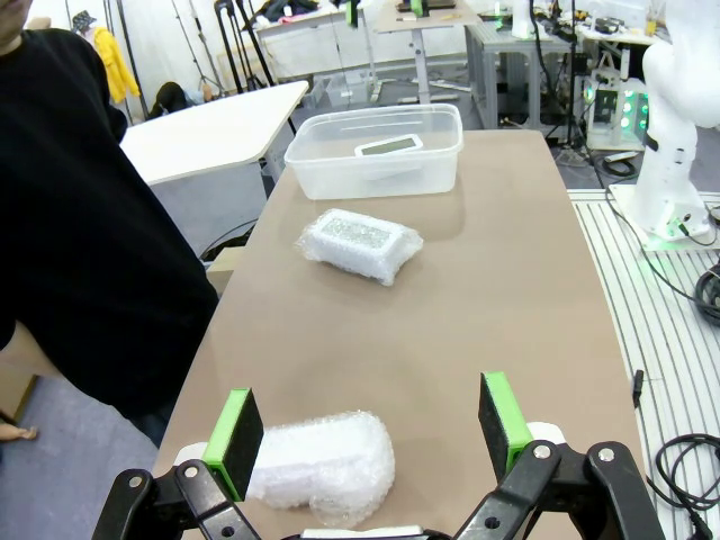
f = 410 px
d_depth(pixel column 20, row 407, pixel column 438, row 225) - 0.98 metres.
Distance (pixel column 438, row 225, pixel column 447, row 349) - 0.25 metres.
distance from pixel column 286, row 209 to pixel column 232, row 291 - 0.22 metres.
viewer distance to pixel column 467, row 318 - 0.54 metres.
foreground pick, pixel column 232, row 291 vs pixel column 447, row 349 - Pixel column 447, row 349.
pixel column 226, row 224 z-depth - 2.48 metres.
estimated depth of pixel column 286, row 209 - 0.79 metres.
